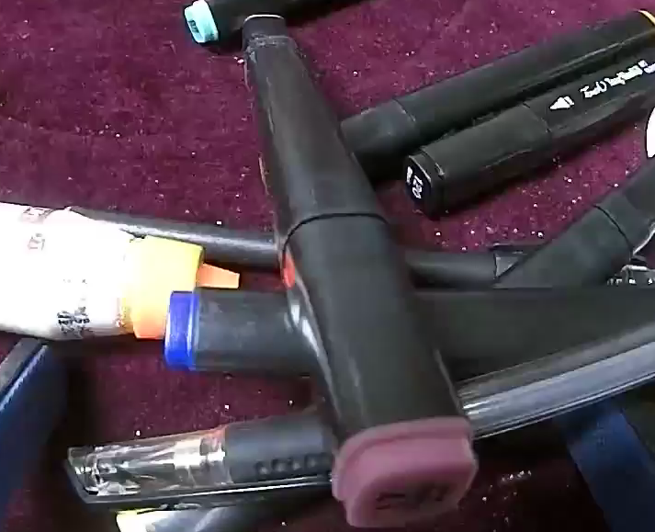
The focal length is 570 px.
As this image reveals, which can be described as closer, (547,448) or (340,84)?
(547,448)

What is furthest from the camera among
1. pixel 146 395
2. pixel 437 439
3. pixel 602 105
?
pixel 602 105

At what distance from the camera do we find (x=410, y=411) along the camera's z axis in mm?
71

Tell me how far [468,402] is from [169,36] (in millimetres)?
141

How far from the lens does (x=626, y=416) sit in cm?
8.1

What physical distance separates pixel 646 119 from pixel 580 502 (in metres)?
0.110

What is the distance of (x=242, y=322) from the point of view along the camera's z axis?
0.289 ft

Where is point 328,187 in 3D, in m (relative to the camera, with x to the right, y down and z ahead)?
(0.000, -0.013, 0.095)

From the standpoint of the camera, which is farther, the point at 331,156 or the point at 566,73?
the point at 566,73

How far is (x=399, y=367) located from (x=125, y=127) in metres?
0.108

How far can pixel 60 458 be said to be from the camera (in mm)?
102

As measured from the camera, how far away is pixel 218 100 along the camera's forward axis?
148mm

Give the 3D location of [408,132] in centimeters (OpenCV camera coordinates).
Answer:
(1.9, -3.0, 12.6)

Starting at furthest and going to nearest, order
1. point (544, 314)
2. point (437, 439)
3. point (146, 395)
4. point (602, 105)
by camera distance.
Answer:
point (602, 105) → point (146, 395) → point (544, 314) → point (437, 439)

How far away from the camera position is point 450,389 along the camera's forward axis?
2.95 inches

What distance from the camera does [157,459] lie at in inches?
3.26

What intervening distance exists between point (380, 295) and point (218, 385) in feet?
0.152

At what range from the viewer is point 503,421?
0.252 ft

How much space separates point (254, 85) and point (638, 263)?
9.6cm

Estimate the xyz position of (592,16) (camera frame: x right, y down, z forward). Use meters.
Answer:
(0.096, -0.085, 0.172)

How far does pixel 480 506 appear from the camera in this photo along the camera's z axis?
10.2 cm

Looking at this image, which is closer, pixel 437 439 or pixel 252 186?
pixel 437 439

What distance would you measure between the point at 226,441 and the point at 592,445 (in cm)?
6.2
